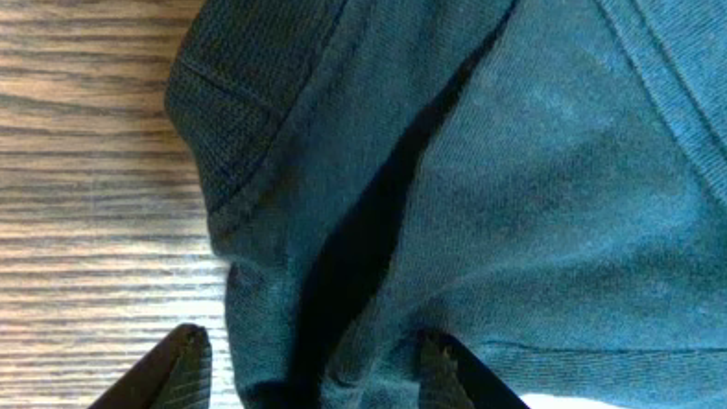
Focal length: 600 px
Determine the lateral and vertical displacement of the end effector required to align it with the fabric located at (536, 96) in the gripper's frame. Right: 3.7 centimetres and up: 3.5 centimetres
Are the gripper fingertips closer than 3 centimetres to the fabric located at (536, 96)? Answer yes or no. No
